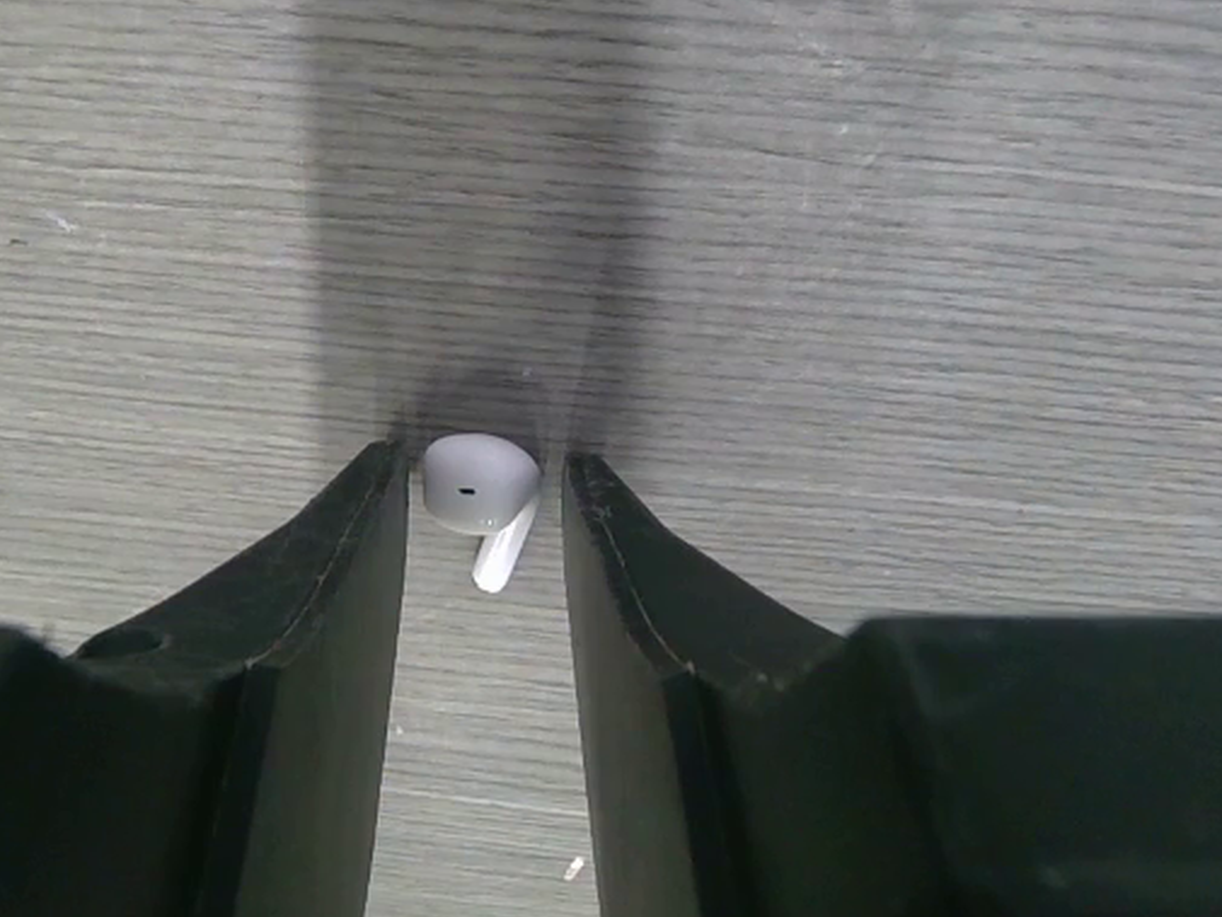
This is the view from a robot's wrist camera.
Input: Tell me if the white earbud located at [480, 477] is wider than 4 centimeters. True or false?
Output: false
